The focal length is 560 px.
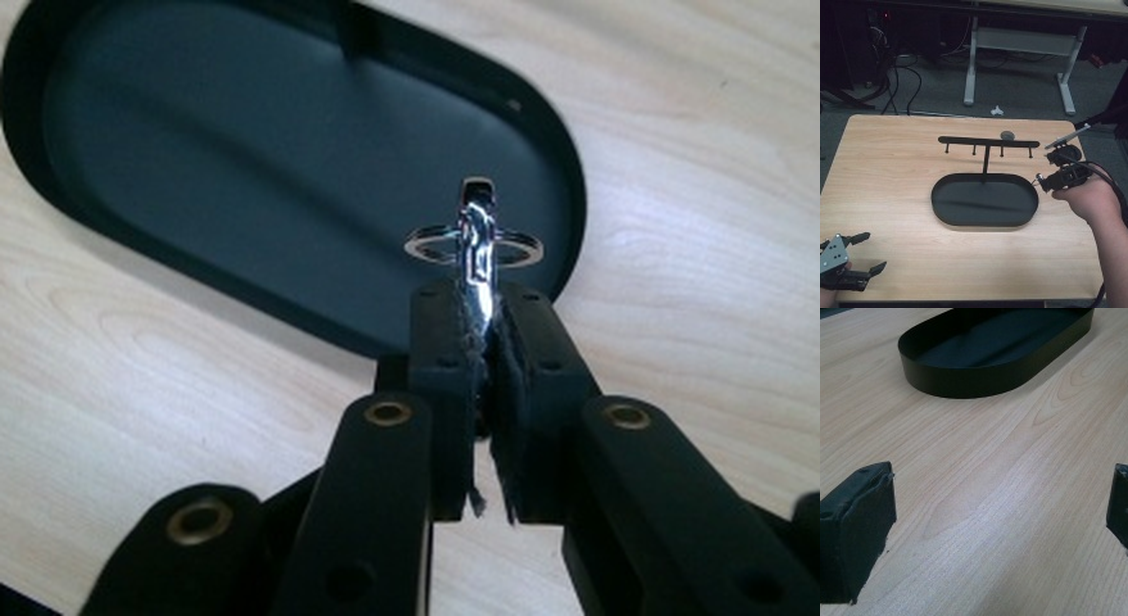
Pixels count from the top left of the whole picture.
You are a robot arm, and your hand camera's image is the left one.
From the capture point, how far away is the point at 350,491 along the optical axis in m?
0.061

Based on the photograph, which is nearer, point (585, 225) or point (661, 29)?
point (585, 225)

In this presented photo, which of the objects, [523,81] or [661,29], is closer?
[523,81]

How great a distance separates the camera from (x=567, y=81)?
0.952 feet

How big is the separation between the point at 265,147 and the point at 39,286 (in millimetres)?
139

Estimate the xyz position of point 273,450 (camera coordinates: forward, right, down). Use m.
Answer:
(0.281, -0.068, 0.071)

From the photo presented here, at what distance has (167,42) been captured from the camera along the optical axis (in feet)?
0.998

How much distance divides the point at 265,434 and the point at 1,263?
0.169 metres

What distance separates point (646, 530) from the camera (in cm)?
5.4

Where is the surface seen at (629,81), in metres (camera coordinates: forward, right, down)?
(0.288, 0.116, -0.120)

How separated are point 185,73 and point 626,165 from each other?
239 mm

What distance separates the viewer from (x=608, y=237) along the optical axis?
0.280 meters

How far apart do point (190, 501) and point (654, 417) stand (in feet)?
0.189

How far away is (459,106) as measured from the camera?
0.290 meters

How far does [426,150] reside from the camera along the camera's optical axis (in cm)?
28.9

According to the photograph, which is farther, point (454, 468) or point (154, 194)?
point (154, 194)

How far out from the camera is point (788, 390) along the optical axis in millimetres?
267
